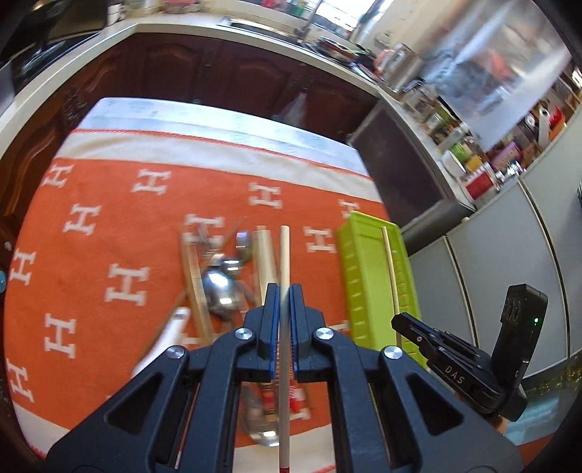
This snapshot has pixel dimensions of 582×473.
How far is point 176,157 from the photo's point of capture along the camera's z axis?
1.002 ft

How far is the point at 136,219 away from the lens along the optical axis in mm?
233

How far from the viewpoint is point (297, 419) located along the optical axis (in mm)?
189

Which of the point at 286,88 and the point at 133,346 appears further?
the point at 286,88

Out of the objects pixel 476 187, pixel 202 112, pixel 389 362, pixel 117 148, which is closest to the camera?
pixel 389 362

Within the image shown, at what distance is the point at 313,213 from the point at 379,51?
4.400 ft

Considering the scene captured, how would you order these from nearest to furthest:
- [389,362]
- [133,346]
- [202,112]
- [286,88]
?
[389,362] → [133,346] → [202,112] → [286,88]

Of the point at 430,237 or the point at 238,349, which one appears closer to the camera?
the point at 238,349

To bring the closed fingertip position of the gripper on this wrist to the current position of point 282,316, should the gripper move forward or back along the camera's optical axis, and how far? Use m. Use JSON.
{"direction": "back", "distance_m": 0.024}

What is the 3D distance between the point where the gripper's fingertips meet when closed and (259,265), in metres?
0.15

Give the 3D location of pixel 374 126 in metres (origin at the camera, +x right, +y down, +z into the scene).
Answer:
(0.418, -0.479, 0.909)

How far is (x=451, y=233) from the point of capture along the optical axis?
597 millimetres

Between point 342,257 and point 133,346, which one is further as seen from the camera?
point 342,257

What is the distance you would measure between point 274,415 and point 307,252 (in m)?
0.22

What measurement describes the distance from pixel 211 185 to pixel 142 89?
750mm

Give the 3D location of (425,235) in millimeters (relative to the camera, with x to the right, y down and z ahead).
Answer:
(527, 23, 726)

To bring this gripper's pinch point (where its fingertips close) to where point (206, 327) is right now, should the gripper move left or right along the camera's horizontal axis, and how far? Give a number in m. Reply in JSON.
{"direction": "left", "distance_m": 0.082}

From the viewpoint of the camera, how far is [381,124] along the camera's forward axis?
871 millimetres

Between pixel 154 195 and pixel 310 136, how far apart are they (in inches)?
15.19

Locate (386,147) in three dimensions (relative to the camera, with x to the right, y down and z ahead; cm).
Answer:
(43.5, -35.4, 85.3)

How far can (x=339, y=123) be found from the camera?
101.5cm

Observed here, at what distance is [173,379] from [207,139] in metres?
0.37

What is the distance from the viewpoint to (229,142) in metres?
0.38

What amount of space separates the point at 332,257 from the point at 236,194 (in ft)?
0.56

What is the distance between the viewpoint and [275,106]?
884mm

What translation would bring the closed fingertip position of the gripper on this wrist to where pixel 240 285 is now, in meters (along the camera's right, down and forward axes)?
(-0.051, 0.029, 0.118)

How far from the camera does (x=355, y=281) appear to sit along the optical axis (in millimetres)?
297
